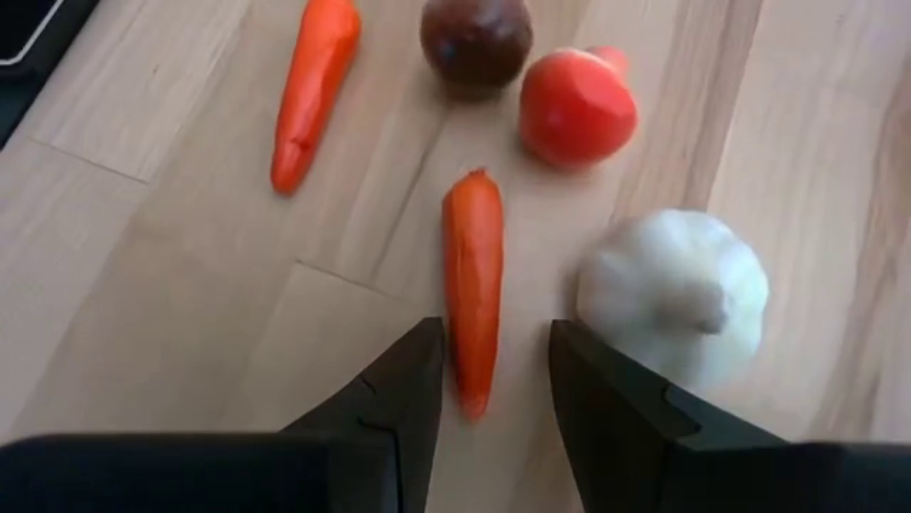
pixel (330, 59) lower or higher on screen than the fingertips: higher
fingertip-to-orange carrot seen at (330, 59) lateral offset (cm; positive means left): +4.3
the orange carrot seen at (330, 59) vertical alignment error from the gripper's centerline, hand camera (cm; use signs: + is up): +6.2
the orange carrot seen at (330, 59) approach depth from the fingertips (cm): 3.0
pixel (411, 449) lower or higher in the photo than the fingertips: lower
